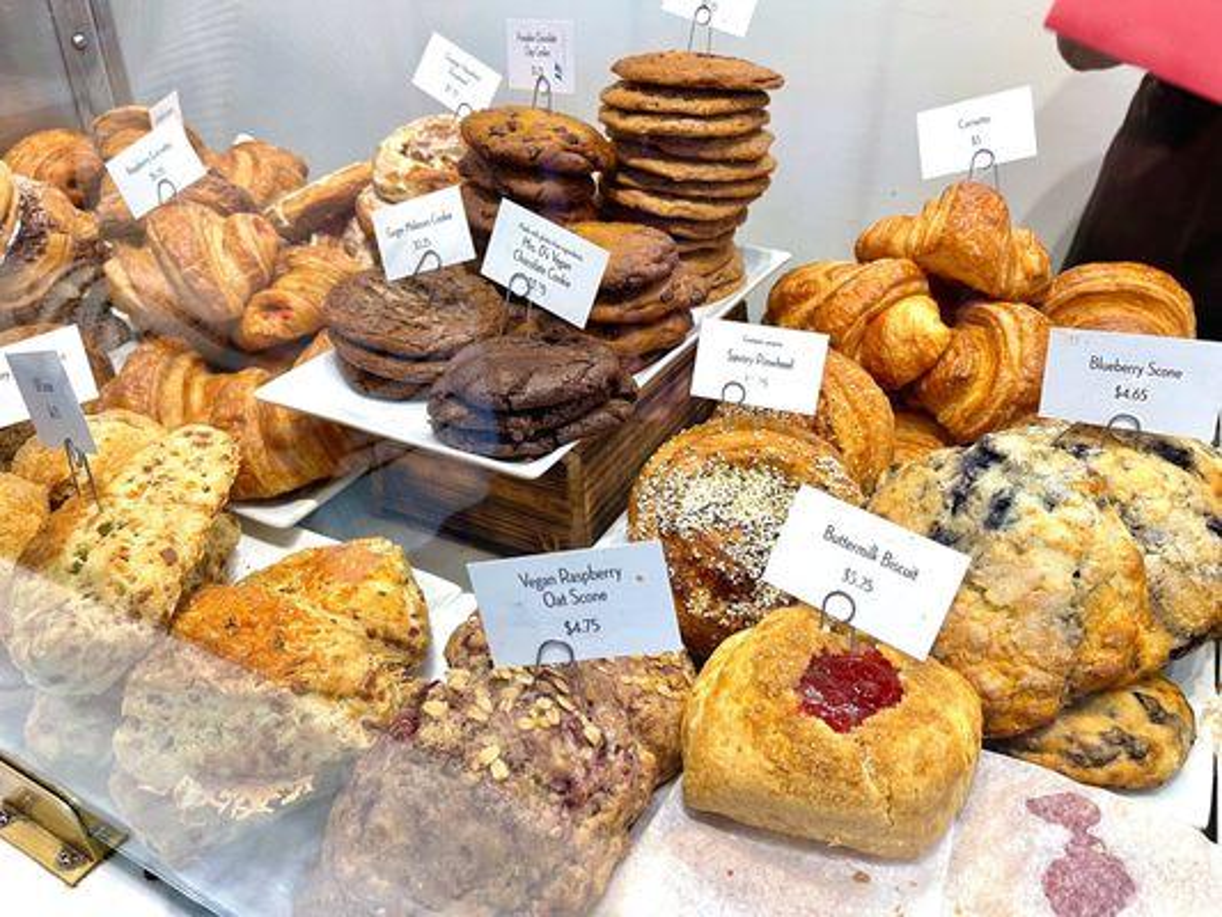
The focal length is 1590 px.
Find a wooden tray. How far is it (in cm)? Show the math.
Position in the image: (555, 491)
Opposite edges: (386, 514), (711, 409)
Apparent size = √((711 − 386)² + (514 − 409)²) = 342 px
Physical size ≈ 18.6 cm
Depth = focal length × physical size / apparent size = 1590 × 18.6 / 342 = 86.5 cm
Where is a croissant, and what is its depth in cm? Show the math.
Position in the image: (235, 413)
Opposite edges: (124, 365), (342, 473)
Apparent size = √((342 − 124)² + (473 − 365)²) = 243 px
Physical size ≈ 13.6 cm
Depth = focal length × physical size / apparent size = 1590 × 13.6 / 243 = 89.0 cm
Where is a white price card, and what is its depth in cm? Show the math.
Position in the image: (576, 606)
Opposite edges: (480, 608), (672, 601)
Apparent size = √((672 − 480)² + (608 − 601)²) = 192 px
Physical size ≈ 8.0 cm
Depth = focal length × physical size / apparent size = 1590 × 8.0 / 192 = 66.2 cm
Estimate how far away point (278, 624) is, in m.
0.718
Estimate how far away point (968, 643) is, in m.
0.704
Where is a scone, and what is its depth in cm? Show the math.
Position in the image: (1030, 576)
Opposite edges: (961, 448), (1094, 691)
Apparent size = √((1094 − 961)² + (691 − 448)²) = 277 px
Physical size ≈ 12.3 cm
Depth = focal length × physical size / apparent size = 1590 × 12.3 / 277 = 70.6 cm
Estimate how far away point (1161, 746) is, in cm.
71.8
